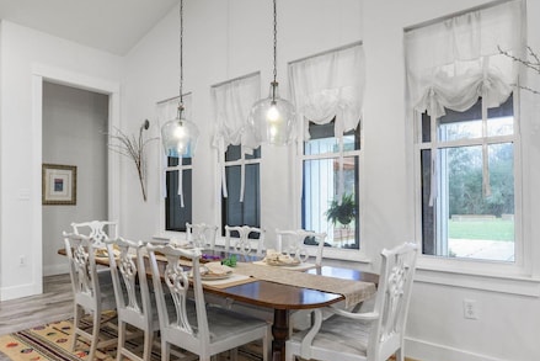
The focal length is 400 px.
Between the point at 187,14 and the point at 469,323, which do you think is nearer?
the point at 469,323

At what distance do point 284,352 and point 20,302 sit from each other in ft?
12.5

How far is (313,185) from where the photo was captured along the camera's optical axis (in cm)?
386

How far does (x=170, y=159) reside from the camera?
541cm

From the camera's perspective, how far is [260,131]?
2.86 meters

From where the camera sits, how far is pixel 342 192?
365cm

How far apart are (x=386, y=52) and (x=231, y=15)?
202 centimetres

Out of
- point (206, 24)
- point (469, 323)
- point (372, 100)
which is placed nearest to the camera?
point (469, 323)

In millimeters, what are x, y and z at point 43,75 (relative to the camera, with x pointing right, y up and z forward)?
(-2850, 1308, 5137)

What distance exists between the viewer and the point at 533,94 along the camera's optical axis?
2.66 metres

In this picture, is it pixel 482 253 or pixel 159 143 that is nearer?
pixel 482 253

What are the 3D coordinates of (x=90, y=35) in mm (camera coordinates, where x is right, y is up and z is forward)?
(-2379, 1911, 5437)

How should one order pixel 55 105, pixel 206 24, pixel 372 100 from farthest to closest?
pixel 55 105 > pixel 206 24 > pixel 372 100

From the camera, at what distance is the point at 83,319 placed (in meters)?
3.98

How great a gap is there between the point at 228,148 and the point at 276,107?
1943 mm

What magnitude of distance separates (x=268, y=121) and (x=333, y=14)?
1.45m

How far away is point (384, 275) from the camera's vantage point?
1853mm

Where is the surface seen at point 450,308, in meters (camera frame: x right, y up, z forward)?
(1.30, -0.93, 2.89)

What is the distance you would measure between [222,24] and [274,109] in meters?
2.33

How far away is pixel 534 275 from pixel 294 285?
157 cm

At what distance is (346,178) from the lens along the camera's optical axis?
3.63 metres

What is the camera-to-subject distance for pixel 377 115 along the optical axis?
131 inches

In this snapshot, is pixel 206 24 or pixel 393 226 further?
pixel 206 24
